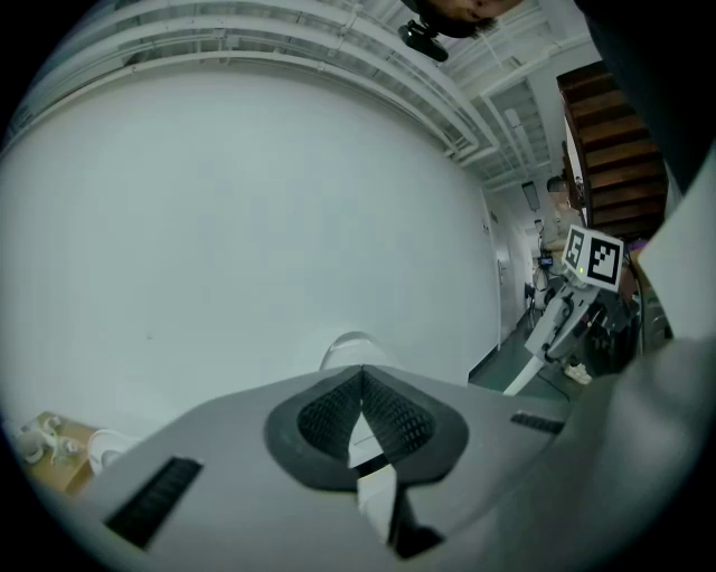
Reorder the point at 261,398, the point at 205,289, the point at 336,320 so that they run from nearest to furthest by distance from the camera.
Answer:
the point at 261,398
the point at 205,289
the point at 336,320

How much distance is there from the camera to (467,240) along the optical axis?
1.26 metres

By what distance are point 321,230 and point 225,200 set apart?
37.9 cm

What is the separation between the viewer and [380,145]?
34.55 inches

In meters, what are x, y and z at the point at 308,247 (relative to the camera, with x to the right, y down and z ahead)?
(-0.195, -0.144, 0.612)

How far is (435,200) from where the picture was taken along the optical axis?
42.72 inches

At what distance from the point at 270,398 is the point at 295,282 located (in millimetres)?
551

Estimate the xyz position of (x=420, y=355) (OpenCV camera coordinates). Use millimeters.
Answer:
(323, 379, 842)

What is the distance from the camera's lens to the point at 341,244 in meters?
0.68

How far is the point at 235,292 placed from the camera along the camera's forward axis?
0.48 meters

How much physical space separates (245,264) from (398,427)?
0.60 meters

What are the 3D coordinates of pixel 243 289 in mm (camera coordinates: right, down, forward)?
(-382, 14, 490)

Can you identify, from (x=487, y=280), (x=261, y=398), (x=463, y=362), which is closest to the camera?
(x=261, y=398)

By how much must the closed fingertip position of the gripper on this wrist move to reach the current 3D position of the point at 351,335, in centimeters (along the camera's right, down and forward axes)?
(-3.9, 13.7, 51.4)

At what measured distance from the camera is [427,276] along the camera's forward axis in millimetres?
931

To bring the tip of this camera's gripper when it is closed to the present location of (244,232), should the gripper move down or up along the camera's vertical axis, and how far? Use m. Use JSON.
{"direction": "up", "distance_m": 0.235}

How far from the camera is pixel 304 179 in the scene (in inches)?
24.48

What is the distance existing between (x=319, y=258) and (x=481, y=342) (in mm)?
1467

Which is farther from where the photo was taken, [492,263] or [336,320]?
[492,263]

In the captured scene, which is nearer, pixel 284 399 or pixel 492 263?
pixel 284 399

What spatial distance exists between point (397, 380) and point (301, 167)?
822 millimetres

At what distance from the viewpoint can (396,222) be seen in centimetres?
85.2

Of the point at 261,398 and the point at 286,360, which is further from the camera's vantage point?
the point at 286,360

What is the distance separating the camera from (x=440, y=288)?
0.98 metres

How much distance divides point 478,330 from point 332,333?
1.24 metres

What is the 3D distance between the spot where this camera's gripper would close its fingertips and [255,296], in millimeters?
534

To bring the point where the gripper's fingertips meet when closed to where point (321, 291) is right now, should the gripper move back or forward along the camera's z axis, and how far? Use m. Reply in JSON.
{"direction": "forward", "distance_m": 0.512}
